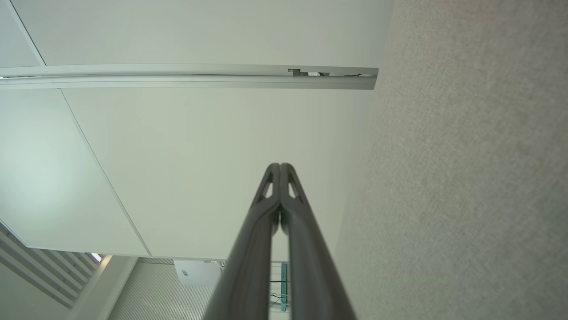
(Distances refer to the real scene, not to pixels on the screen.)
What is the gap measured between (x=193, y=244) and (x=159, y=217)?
0.237m

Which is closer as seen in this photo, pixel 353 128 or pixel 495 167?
pixel 495 167

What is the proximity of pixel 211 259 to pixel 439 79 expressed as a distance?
51.07 inches

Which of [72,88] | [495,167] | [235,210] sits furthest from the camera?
[235,210]

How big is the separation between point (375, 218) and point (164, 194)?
35.30 inches

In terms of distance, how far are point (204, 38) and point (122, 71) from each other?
0.287 meters

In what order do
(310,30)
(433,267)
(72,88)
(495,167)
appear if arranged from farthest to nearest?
(72,88)
(310,30)
(433,267)
(495,167)

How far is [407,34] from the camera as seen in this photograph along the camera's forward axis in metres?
0.250

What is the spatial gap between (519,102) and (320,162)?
71.2 centimetres

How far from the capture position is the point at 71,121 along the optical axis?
0.742m

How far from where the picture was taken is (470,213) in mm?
153

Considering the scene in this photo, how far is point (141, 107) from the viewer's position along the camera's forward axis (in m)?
0.720

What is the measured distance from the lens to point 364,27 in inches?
22.28

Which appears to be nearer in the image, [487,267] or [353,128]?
[487,267]

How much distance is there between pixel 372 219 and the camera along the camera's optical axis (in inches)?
13.29

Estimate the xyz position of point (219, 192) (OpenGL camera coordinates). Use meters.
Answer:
(-0.264, -0.149, -0.933)

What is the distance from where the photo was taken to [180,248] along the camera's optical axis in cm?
116.4

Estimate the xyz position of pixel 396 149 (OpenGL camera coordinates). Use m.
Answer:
(0.142, 0.011, -0.265)

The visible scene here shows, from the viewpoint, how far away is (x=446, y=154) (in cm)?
17.9

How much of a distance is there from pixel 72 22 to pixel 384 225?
2.997 ft

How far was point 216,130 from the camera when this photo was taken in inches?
30.04

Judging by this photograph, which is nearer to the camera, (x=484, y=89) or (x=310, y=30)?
(x=484, y=89)

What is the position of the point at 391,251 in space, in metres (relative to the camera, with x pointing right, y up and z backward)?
(0.138, -0.117, -0.267)
